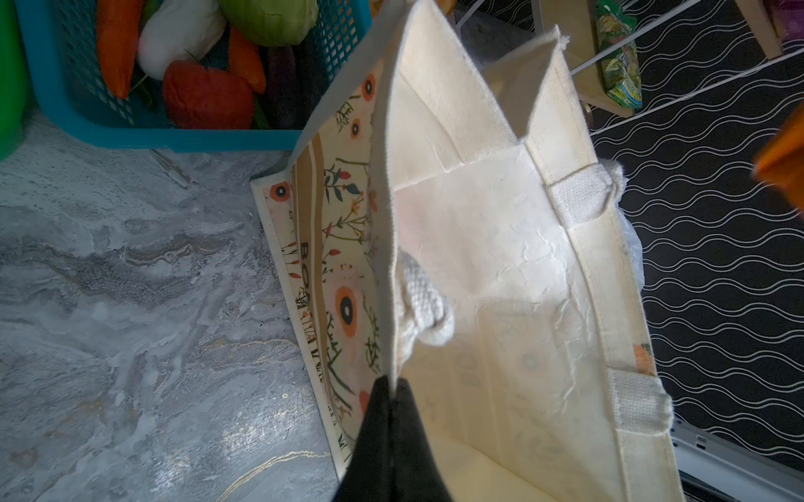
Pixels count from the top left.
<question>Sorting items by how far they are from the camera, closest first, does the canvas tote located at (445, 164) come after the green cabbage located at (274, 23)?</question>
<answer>no</answer>
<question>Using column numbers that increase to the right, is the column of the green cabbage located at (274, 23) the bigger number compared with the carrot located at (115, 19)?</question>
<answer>yes</answer>
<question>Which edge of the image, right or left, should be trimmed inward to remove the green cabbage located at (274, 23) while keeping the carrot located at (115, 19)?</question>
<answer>right</answer>
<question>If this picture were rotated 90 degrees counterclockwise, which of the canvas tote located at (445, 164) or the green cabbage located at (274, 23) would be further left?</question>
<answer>the green cabbage</answer>
